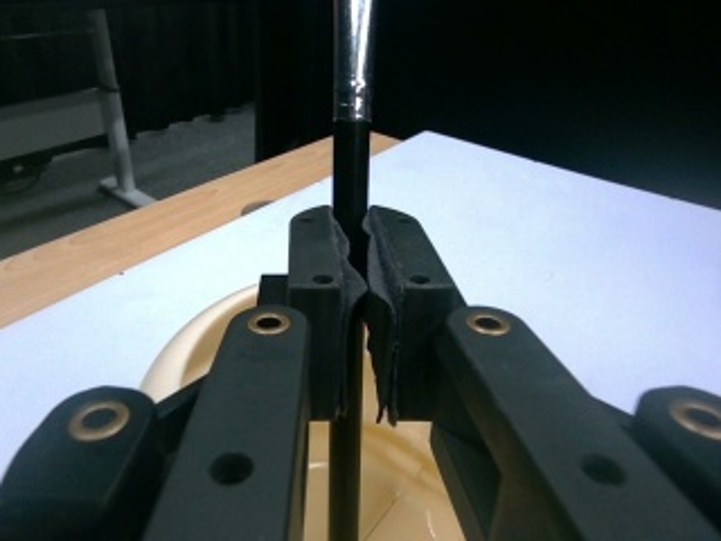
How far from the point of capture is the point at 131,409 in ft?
0.19

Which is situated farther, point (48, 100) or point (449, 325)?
point (48, 100)

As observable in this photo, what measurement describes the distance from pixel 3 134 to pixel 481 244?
5.150ft

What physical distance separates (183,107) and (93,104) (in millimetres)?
847

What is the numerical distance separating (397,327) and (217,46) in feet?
8.63

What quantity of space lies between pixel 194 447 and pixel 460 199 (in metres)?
0.40

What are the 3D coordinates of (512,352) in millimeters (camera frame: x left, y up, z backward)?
(-22, -12, -72)

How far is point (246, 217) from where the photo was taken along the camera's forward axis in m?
0.36

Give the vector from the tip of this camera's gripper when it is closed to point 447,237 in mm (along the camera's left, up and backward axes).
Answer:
(-63, 31, -257)

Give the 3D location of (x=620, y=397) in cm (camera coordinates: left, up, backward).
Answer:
(-12.8, -6.3, -25.3)

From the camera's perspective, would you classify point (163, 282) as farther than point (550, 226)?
No

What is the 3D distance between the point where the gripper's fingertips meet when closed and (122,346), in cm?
17.7

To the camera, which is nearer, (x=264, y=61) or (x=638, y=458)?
(x=638, y=458)

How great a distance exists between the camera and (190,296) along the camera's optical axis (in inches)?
10.94

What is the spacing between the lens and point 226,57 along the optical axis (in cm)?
243.3

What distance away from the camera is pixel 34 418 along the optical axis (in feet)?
0.65

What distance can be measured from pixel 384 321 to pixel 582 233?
35.9 centimetres

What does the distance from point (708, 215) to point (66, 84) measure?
166.7 cm

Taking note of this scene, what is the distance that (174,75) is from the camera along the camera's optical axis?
2.23 meters

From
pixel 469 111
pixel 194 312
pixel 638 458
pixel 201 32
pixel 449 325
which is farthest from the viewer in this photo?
pixel 201 32

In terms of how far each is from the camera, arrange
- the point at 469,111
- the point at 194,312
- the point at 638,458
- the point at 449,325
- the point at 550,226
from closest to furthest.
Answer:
the point at 638,458, the point at 449,325, the point at 194,312, the point at 550,226, the point at 469,111

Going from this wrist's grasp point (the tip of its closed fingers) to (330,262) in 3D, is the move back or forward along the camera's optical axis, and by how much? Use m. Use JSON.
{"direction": "back", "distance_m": 0.023}

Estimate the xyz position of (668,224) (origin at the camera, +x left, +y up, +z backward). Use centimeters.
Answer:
(-25.6, 3.9, -43.1)

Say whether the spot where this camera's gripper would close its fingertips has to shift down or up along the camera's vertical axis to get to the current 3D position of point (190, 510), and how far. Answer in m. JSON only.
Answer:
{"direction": "down", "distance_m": 0.017}

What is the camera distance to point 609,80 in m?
0.62

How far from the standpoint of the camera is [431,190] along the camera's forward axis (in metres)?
0.44

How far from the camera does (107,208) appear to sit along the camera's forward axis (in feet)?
5.41
